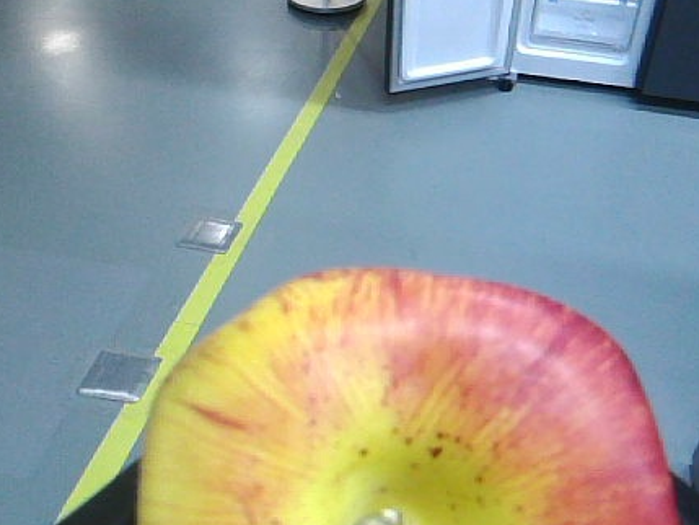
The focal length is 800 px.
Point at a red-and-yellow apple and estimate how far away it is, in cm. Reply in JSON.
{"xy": [408, 498], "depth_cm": 9.6}
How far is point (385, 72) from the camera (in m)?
2.281
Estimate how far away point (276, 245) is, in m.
1.808
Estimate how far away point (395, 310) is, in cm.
9.9
